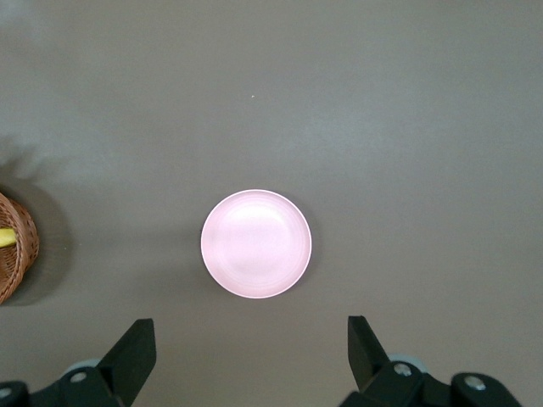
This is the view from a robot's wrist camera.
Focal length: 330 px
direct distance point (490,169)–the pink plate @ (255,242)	43.9 centimeters
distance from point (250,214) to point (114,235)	25.9 centimeters
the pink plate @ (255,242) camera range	59.8 centimeters
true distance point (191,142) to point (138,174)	11.3 centimeters
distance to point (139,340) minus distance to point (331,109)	-44.6 centimeters
